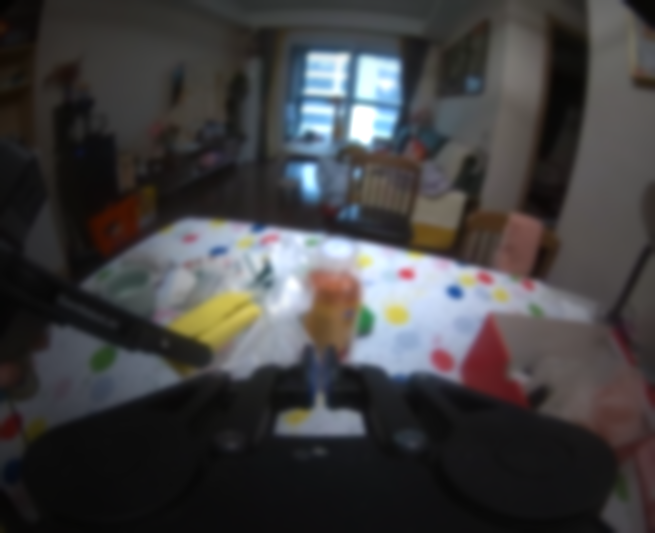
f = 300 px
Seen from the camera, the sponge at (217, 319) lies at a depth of 0.21 meters.
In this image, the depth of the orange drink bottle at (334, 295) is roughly 0.29 meters.
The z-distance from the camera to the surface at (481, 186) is 1.90 meters.
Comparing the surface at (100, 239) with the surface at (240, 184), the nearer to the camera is the surface at (100, 239).
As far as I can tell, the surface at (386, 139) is 4.45 meters from the camera.
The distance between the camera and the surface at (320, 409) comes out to 0.34 meters.
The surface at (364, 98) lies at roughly 4.32 meters from the camera.
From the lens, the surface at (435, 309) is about 0.53 meters away.
